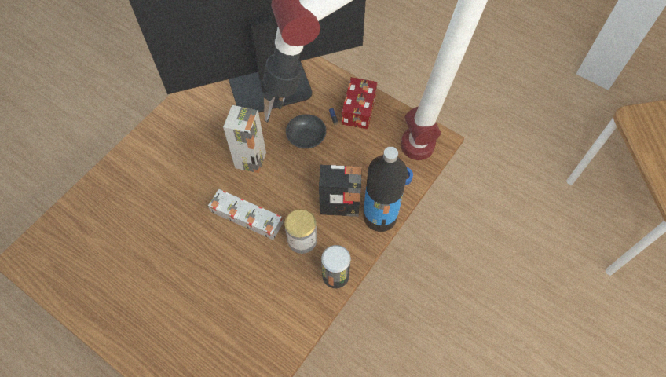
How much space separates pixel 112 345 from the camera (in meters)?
1.333

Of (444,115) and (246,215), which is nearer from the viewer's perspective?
(246,215)

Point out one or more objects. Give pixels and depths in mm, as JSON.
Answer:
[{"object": "can", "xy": [301, 231], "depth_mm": 1349}, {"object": "box", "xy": [339, 190], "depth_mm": 1366}]

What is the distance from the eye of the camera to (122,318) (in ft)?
4.472

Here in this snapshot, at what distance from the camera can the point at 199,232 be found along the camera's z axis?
1468mm

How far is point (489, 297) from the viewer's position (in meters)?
2.060

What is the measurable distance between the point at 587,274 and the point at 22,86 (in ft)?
7.946

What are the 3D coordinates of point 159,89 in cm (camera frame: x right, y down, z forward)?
(-74.9, -42.5, 249.2)

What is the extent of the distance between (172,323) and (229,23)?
73.8 centimetres

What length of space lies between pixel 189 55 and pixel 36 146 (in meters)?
1.228

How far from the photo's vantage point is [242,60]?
5.104 feet

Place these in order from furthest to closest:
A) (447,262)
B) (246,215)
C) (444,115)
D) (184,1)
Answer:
1. (444,115)
2. (447,262)
3. (246,215)
4. (184,1)

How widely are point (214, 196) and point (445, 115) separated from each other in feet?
4.190

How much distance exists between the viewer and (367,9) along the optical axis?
2.713 meters

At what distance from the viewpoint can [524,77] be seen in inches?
99.44

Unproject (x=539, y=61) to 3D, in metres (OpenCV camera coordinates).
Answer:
(0.915, -0.563, 2.567)

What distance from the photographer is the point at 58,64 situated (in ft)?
8.394

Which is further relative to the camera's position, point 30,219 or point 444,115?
point 444,115
